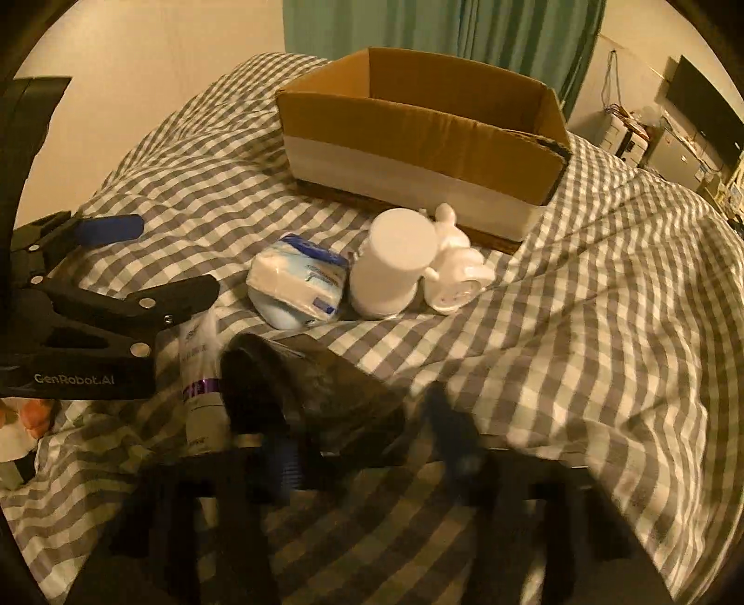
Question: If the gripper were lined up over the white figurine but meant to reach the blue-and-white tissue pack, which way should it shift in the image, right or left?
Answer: left

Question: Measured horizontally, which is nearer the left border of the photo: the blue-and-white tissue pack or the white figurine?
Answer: the blue-and-white tissue pack

